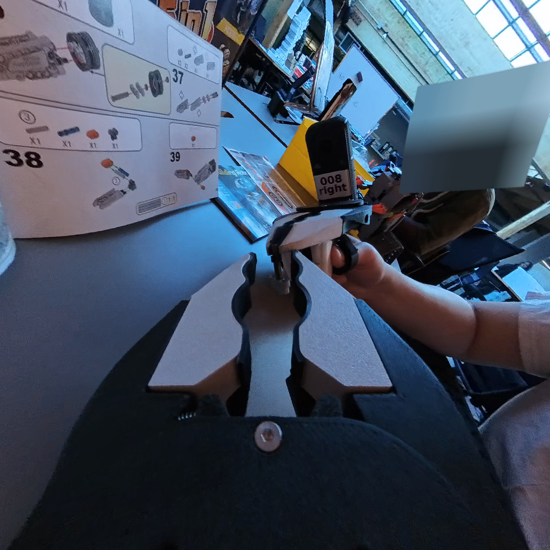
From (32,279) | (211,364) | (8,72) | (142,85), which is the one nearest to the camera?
(211,364)

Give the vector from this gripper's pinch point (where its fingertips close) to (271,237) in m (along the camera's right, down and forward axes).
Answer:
(-0.002, -0.012, 0.009)

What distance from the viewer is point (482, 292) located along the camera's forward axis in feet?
13.844

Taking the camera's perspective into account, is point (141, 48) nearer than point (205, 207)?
Yes

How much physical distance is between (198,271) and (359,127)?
395.2 centimetres

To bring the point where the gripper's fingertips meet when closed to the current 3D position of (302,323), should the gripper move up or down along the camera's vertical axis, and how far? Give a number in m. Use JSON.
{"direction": "down", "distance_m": 0.032}

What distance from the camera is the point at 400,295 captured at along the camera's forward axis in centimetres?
30.8

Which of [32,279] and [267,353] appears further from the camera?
[267,353]

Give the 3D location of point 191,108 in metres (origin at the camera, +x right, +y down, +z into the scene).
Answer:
(-0.069, -0.137, 0.189)

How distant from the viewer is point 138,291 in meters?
0.151

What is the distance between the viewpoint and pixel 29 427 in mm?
91

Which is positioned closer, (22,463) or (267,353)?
(22,463)

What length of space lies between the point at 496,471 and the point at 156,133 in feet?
1.621

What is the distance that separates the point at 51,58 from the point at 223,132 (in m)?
0.364

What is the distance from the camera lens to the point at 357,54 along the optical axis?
2927mm

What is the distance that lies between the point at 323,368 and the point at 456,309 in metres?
0.369

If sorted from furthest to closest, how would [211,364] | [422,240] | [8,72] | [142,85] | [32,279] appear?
[422,240] > [142,85] > [32,279] > [8,72] > [211,364]

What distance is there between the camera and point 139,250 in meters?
0.169

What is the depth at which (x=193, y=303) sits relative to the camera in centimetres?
9.3

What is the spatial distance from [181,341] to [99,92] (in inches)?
5.44

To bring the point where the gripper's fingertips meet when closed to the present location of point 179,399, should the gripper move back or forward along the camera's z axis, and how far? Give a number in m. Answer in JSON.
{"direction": "back", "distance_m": 0.092}

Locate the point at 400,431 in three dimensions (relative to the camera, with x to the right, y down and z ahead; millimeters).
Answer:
(29, 37, 54)

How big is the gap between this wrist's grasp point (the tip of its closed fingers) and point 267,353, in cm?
8.6

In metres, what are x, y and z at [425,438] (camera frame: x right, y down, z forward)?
(0.035, 0.037, 0.053)

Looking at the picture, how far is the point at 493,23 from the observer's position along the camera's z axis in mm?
4117

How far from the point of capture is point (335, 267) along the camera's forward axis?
0.207 m

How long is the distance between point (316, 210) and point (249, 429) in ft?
0.710
